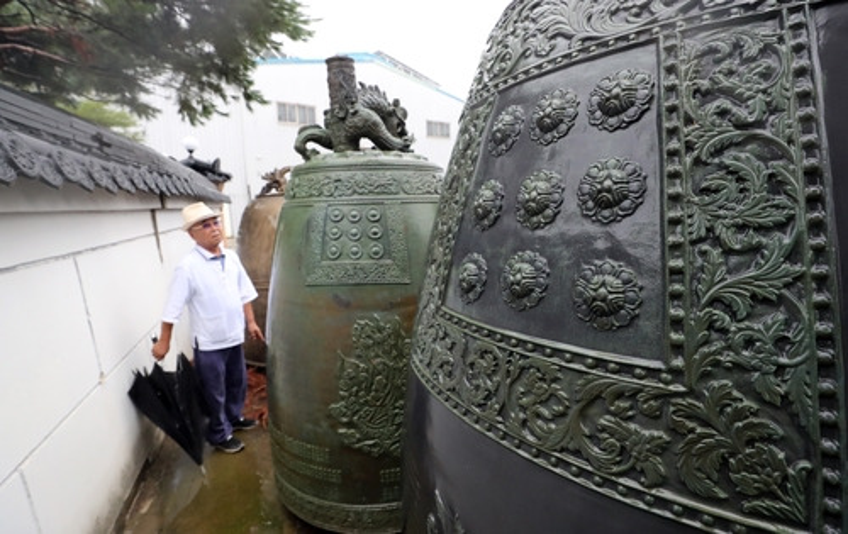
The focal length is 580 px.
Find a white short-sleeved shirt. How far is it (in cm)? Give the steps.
Position in the image: (211, 297)
Endpoints: (202, 248), (219, 348)
Span in pixels = √((219 − 202)² + (348 − 248)²) = 101 px
True span ≈ 68.4 cm
Distance from the camera = focal length × true span ÷ span in pixels = 580 × 68.4 ÷ 101 = 392.8 cm
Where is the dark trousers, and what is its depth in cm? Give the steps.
Position in the image: (223, 389)
Endpoints: (221, 350), (221, 441)
Span in pixels = 441 − 350 = 91 px
True span ≈ 64.8 cm
Distance from the camera = focal length × true span ÷ span in pixels = 580 × 64.8 ÷ 91 = 413.0 cm
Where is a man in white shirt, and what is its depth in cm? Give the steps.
Position in the image: (214, 322)
Endpoints: (199, 202), (229, 451)
Span in pixels = √((229 − 199)² + (451 − 202)²) = 251 px
True span ≈ 171.5 cm
Distance from the camera = focal length × true span ÷ span in pixels = 580 × 171.5 ÷ 251 = 396.3 cm
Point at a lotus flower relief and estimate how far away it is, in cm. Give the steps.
Position in the image: (606, 295)
Endpoints: (591, 265), (623, 324)
Span in pixels = √((623 − 591)² + (324 − 265)²) = 67 px
True span ≈ 15.7 cm
Distance from the camera = focal length × true span ÷ span in pixels = 580 × 15.7 ÷ 67 = 135.9 cm
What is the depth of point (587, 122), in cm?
142.0
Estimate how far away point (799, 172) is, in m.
1.227
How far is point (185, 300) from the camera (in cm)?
376.7
